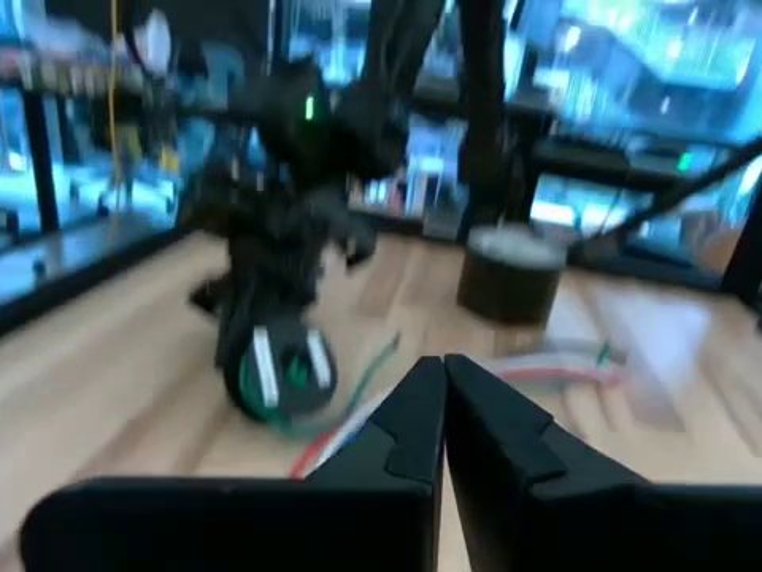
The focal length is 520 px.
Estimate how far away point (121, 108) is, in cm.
218.1
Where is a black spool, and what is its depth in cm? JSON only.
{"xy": [513, 264], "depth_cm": 50.7}
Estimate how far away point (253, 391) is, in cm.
33.0
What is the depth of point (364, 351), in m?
0.457
